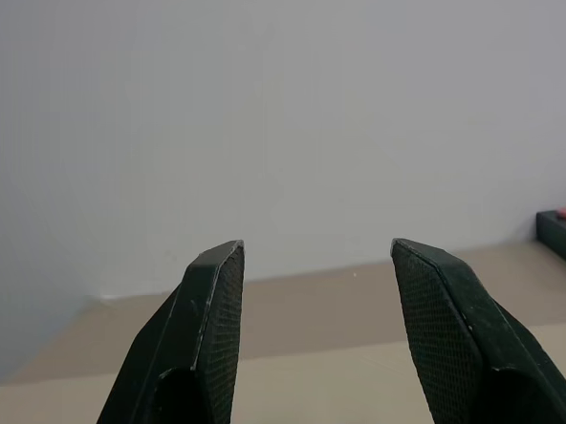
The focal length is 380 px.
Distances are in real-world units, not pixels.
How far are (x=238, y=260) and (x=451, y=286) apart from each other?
0.161 feet

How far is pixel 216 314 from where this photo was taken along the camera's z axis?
6.9cm

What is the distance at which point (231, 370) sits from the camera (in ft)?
0.249

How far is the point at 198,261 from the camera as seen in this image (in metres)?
0.081

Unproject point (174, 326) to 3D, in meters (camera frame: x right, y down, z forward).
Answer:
(-0.018, 0.019, 0.064)

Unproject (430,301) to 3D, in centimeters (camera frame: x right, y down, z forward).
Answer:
(2.9, 1.8, 7.4)

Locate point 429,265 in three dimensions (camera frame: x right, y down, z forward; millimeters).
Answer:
(30, 11, 76)

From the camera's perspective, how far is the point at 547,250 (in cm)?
45.4

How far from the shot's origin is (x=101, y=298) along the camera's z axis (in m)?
0.544

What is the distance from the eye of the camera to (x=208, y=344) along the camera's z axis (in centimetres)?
6.3

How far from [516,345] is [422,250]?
0.030 m

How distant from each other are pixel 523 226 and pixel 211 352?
0.528m

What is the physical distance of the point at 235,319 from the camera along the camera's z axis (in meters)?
0.081

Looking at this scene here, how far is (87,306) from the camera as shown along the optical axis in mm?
549

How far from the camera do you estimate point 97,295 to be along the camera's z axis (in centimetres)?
54.4
